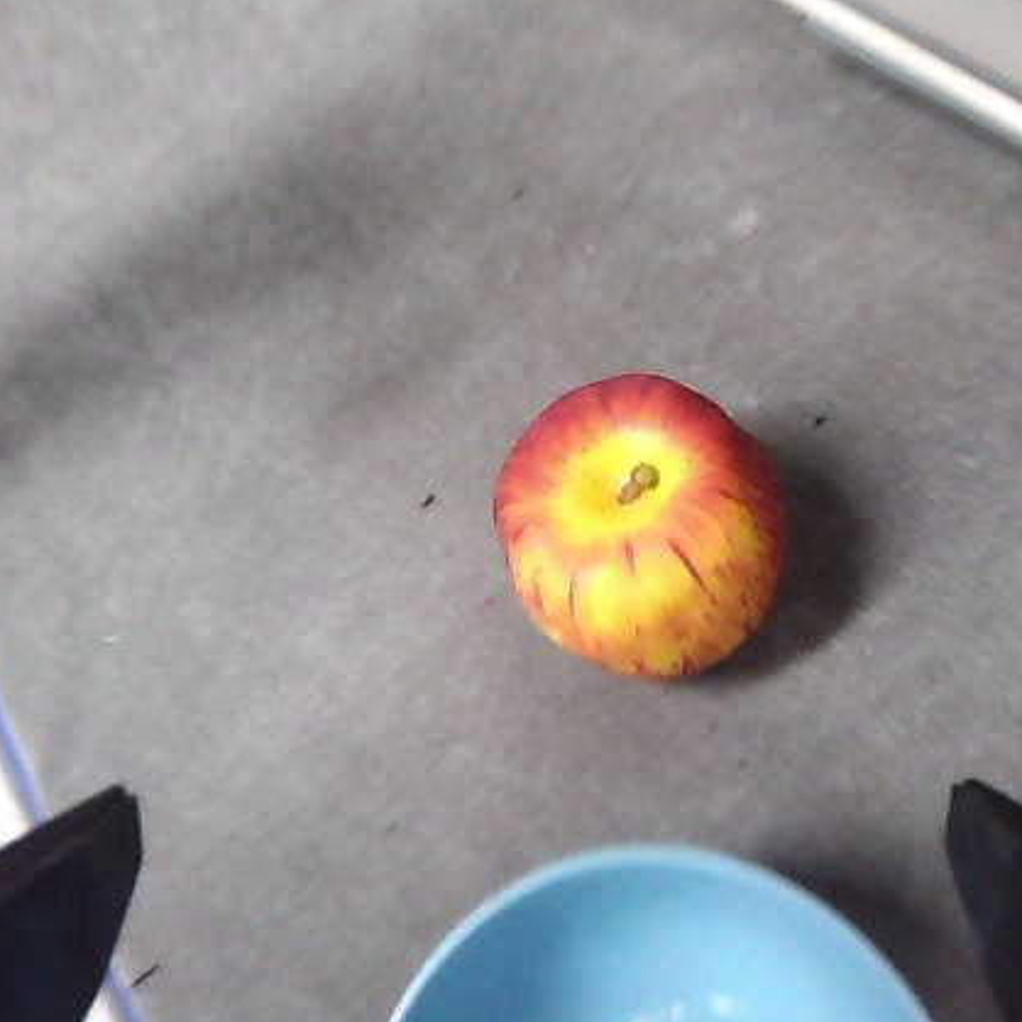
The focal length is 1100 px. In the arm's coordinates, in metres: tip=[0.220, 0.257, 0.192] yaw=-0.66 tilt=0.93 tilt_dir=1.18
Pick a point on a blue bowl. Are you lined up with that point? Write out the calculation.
Blue bowl: at (668, 1010)
Where the gripper would land if lowered vertically: (768, 1005)
Offset right in the picture ≈ -0.024 m
Offset up in the picture ≈ 0.000 m
Picture right, in the arm's axes = (cos(yaw), sin(yaw)) = (cos(-0.66), sin(-0.66)) = (0.790, -0.613)
Picture up, in the arm's axes = (-sin(yaw), cos(yaw)) = (0.613, 0.790)
Move = offset right × picture right + offset up × picture up = -0.024 × (0.790, -0.613) + 0.000 × (0.613, 0.790) = (-0.019, 0.015) m
New position = tip + move = (0.220, 0.257) + (-0.019, 0.015) = (0.201, 0.272) m
Length of the move = √((-0.019)² + 0.015²) = 0.024 m
Lined up (within 0.02 m)? 0.024 ≥ 0.02, so no
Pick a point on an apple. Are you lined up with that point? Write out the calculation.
Apple: at (639, 526)
Where the gripper would land if lowered vertically: (768, 1005)
Offset right in the picture ≈ -0.011 m
Offset up in the picture ≈ 0.096 m
Picture right, in the arm's axes = (cos(yaw), sin(yaw)) = (cos(-0.66), sin(-0.66)) = (0.790, -0.613)
Picture up, in the arm's axes = (-sin(yaw), cos(yaw)) = (0.613, 0.790)
Move = offset right × picture right + offset up × picture up = -0.011 × (0.790, -0.613) + 0.096 × (0.613, 0.790) = (0.050, 0.083) m
New position = tip + move = (0.220, 0.257) + (0.050, 0.083) = (0.270, 0.340) m
Length of the move = √(0.050² + 0.083²) = 0.097 m
Lined up (within 0.02 m)? 0.097 ≥ 0.02, so no
